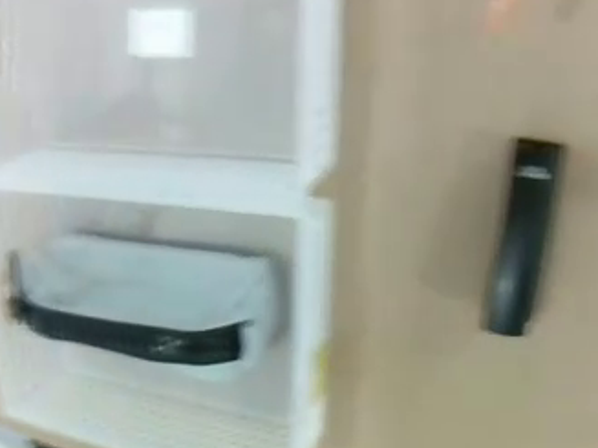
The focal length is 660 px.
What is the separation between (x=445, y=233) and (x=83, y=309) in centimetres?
26.5

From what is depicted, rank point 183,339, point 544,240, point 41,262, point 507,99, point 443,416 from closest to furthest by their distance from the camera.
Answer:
point 544,240
point 507,99
point 183,339
point 443,416
point 41,262

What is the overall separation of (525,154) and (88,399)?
416mm

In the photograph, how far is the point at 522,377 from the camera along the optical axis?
0.434m

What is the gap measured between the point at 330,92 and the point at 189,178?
10.8 centimetres

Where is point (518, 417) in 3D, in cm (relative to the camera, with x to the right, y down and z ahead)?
(15.7, 13.6, 44.2)

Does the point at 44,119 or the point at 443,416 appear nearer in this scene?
the point at 443,416

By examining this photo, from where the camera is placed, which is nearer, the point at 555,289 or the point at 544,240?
the point at 544,240

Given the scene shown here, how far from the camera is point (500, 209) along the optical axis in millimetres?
413

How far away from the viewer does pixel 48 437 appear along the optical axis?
637mm

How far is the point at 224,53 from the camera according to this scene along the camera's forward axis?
0.458m

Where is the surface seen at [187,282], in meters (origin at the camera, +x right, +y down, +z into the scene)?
(-0.083, 0.043, 0.489)

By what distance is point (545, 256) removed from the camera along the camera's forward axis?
1.338 ft

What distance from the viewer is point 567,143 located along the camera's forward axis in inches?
15.22

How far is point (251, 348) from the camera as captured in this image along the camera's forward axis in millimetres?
431

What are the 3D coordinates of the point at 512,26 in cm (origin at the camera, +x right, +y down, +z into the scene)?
(12.9, -12.4, 38.2)

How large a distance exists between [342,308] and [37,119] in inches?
11.79

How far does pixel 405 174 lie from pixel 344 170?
4.2 cm

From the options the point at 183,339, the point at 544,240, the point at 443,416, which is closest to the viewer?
the point at 544,240

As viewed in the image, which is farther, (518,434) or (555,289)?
(518,434)

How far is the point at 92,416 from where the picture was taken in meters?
0.533

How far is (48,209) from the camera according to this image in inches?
21.74

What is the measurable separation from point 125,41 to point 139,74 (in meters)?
0.029
